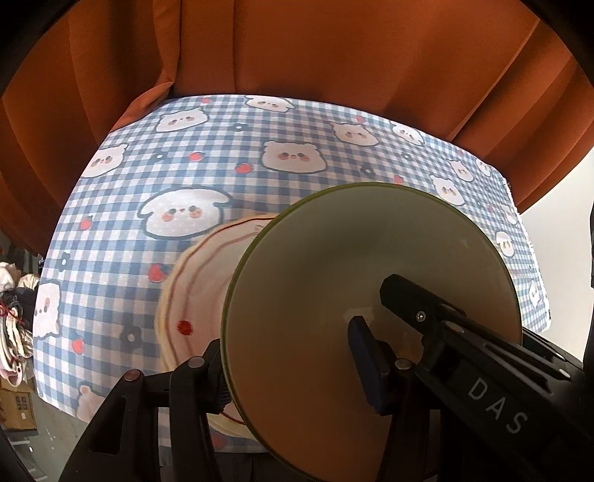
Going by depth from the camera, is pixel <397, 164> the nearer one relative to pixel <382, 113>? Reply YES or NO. YES
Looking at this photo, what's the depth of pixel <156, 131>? The camera is separated from pixel <156, 131> by 11.9 in.
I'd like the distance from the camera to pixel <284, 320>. Looking through the camera, pixel <284, 320> is about 3.8 in away.
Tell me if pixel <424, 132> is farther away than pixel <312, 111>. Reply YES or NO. YES
